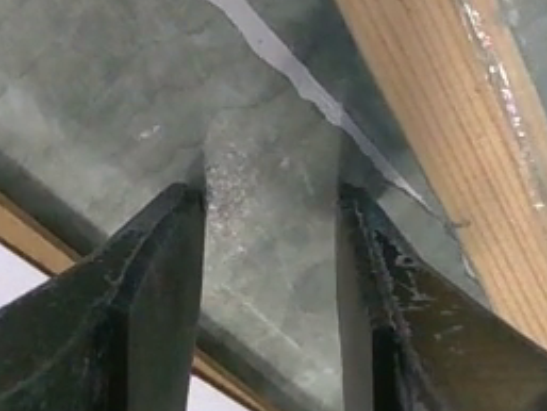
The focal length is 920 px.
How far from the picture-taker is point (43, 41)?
0.447 ft

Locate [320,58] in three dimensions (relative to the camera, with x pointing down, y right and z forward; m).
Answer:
(-0.023, 0.007, 0.139)

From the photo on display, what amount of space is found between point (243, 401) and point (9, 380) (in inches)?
3.93

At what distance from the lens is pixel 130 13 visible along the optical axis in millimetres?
134

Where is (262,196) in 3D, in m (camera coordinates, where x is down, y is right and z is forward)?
(-0.002, -0.002, 0.153)

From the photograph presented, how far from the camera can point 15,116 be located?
0.144 metres

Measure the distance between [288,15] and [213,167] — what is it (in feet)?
0.095

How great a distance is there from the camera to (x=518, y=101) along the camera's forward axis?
143mm

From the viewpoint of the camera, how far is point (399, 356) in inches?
3.22

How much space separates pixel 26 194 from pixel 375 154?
2.25 inches

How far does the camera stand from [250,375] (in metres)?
0.176

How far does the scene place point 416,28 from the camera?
134 mm

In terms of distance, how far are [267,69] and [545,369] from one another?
74 millimetres

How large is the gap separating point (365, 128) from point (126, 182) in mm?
40

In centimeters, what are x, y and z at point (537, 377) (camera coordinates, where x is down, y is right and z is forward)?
(1.4, 2.1, 7.5)

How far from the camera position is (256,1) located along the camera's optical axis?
13.3 centimetres

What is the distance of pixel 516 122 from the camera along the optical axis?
14.5 centimetres

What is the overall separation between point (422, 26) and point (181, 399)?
6.3 centimetres
